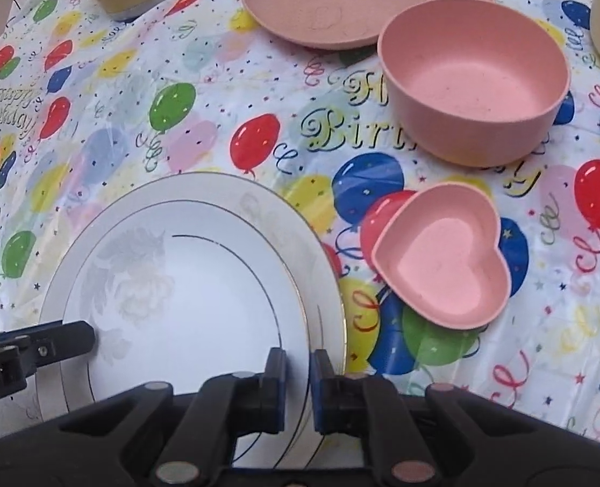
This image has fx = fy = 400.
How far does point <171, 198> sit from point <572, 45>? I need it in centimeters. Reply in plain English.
They're about 32.0 centimetres apart.
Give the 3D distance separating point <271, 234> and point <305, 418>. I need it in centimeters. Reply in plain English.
My estimate is 8.1 centimetres.
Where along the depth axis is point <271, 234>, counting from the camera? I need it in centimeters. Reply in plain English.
About 17.9 centimetres.
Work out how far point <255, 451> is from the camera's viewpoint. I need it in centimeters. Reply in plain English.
It's 14.2 centimetres away.
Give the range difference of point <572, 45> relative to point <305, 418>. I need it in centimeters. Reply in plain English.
Estimated 9.7 centimetres.
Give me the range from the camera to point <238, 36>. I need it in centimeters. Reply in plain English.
Maybe 33.2 centimetres.
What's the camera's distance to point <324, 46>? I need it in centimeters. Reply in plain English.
Its depth is about 26.6 centimetres.
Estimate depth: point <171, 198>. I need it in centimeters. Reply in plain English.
It's about 19.8 centimetres away.
